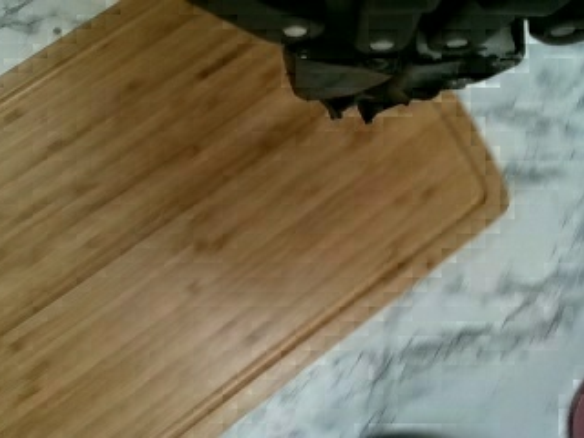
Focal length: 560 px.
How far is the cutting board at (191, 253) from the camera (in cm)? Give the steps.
Physical span ≈ 29.6 cm
Edges: (57, 42), (276, 387)
Apparent span = √((276 - 57)² + (387 - 42)²) = 409 px
Distance from the camera = focal length × physical span / apparent span = 560 × 29.6 / 409 = 40.5 cm
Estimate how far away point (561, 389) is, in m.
0.40
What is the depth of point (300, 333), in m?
0.39
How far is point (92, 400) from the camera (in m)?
0.37
